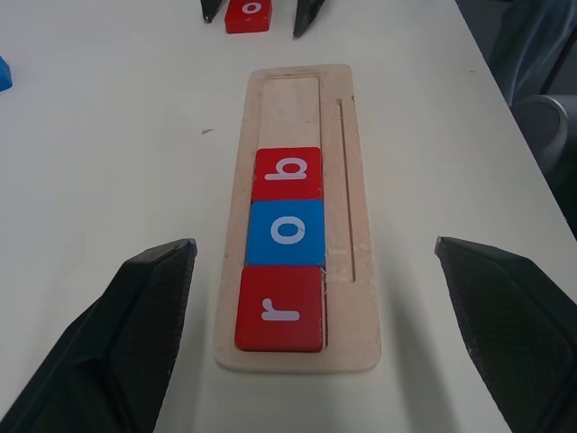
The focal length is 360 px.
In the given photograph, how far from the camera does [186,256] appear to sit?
0.097 meters

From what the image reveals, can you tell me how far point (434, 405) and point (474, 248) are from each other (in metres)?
0.063

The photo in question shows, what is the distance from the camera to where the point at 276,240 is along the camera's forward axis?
5.70 inches

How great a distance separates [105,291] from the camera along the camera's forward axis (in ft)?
0.230

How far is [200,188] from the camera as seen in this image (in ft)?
0.580

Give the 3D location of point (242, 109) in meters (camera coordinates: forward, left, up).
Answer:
(0.205, 0.027, 0.063)

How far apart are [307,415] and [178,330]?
2.33 inches

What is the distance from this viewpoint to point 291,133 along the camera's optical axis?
0.188 m

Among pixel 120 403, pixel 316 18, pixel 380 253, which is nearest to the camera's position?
pixel 120 403

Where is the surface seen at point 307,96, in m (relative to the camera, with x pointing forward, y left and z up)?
(0.202, -0.011, 0.069)

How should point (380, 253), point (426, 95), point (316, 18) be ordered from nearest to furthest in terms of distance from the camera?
point (380, 253)
point (426, 95)
point (316, 18)

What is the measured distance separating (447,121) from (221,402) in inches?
6.74

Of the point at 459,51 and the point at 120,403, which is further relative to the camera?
the point at 459,51

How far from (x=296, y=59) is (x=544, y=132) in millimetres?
248

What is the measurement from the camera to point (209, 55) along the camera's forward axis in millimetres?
239

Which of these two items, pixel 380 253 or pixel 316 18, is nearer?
pixel 380 253

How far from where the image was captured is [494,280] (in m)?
0.076

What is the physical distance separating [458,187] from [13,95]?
0.915 ft

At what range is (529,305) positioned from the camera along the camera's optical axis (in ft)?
0.217

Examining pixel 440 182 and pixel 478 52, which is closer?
pixel 440 182

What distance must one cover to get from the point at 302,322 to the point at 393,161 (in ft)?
0.311

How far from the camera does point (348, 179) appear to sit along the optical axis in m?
0.165

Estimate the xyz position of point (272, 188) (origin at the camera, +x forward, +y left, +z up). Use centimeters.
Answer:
(16.0, 0.7, 1.3)
